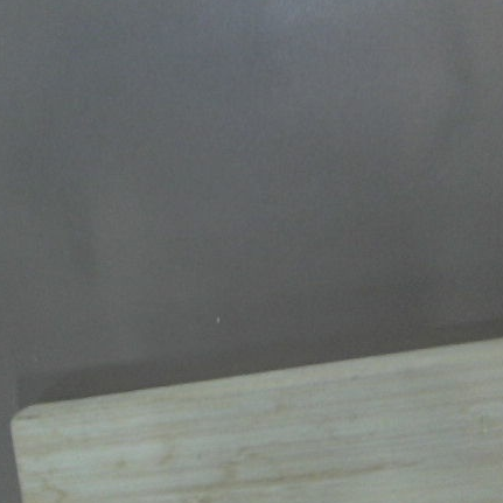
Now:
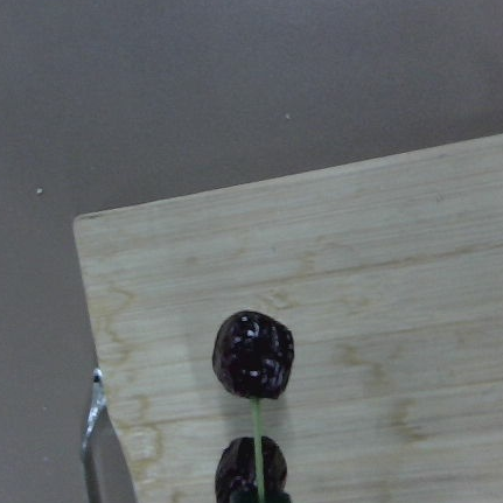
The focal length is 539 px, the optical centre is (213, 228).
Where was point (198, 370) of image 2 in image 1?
out of view
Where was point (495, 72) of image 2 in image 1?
[409, 287]
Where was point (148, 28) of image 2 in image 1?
[90, 226]
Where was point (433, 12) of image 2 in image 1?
[353, 227]
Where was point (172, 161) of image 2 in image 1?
[109, 353]
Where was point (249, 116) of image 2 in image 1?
[182, 314]
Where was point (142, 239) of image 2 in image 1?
[76, 441]
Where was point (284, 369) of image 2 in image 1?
out of view
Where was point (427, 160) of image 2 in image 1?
[342, 380]
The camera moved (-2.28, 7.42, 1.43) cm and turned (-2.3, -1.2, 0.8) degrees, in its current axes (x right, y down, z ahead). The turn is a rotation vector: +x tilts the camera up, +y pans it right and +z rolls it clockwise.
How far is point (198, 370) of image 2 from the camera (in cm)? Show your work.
In image 1: out of view, so can't triangulate
Depth ~ 20.7 cm
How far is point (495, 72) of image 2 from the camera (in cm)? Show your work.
In image 1: (409, 287)
Lens distortion: small
Without the rotation = (409, 287) rotated by (2.3, 1.2, -0.8) degrees = (422, 263)
Shift in y = 263 - 72 = 191 px
Pixels from centre = 263 - 228 = 35 px
Depth = (focal length * move down - pixels from centre * move ahead) / shift = (539 * 7.42 - 35 * 1.43) / 191 = (3999.38 - 50.05) / 191 = 3949.33 / 191 = 20.7 cm
